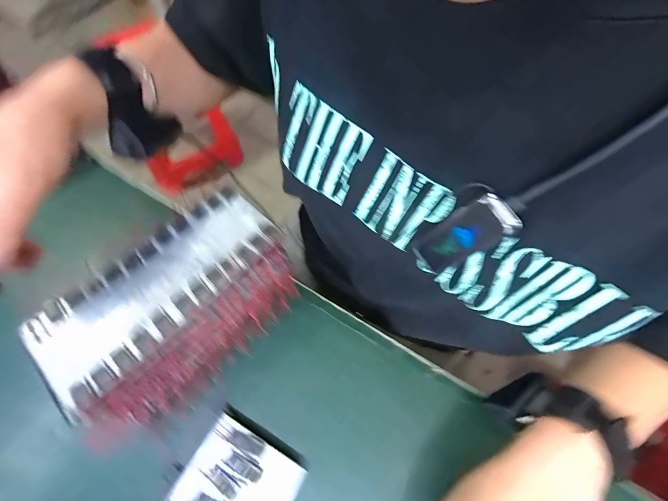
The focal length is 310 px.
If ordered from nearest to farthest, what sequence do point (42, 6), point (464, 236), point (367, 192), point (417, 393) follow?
1. point (464, 236)
2. point (367, 192)
3. point (417, 393)
4. point (42, 6)

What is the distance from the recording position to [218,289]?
26.2 cm

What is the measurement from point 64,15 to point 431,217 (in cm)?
228.0

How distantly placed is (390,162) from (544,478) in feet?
0.813

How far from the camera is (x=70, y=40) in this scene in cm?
160.6

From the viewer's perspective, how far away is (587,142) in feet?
0.463

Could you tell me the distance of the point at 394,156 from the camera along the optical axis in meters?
0.202

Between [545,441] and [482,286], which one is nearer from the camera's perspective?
[482,286]

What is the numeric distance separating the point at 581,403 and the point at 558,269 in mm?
132

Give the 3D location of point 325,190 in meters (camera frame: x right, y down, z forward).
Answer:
(-0.007, -0.048, 0.243)

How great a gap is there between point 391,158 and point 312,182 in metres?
0.068

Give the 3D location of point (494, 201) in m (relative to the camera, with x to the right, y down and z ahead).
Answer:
(0.090, -0.028, 0.175)

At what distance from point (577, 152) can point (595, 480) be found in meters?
0.225

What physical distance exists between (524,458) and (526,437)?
16 mm

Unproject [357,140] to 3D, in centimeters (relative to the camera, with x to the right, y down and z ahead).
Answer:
(1.6, -7.5, 20.9)

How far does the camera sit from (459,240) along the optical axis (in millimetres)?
194

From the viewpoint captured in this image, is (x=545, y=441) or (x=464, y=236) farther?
(x=545, y=441)

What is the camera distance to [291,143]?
234 millimetres

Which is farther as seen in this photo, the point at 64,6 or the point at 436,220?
the point at 64,6

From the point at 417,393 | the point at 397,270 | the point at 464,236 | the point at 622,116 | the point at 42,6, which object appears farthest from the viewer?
the point at 42,6

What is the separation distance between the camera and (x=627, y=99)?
12.9cm

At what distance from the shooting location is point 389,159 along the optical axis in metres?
0.205

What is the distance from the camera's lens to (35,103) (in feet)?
0.696
